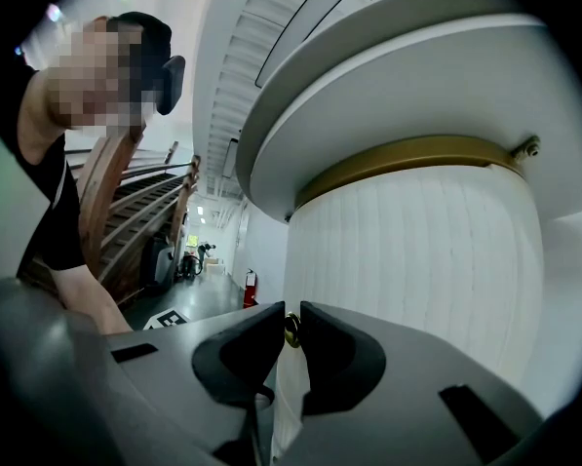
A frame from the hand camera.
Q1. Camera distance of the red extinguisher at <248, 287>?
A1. Roughly 167 centimeters

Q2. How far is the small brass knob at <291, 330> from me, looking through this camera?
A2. Roughly 10 centimeters

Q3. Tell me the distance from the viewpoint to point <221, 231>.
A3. Roughly 460 centimeters

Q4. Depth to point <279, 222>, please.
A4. Roughly 153 centimeters

